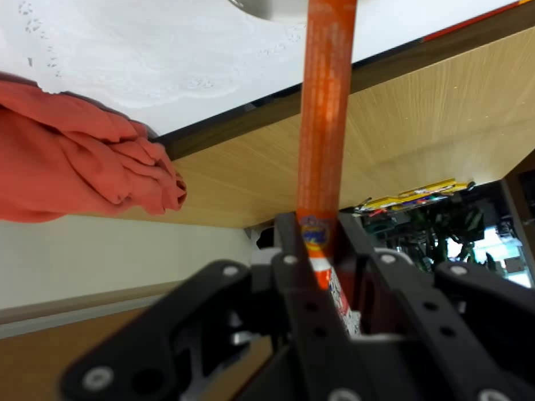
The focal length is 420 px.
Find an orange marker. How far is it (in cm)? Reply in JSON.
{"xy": [331, 6], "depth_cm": 13.3}
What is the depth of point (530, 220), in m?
5.442
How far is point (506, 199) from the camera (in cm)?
547.3
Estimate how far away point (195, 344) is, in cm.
10.1
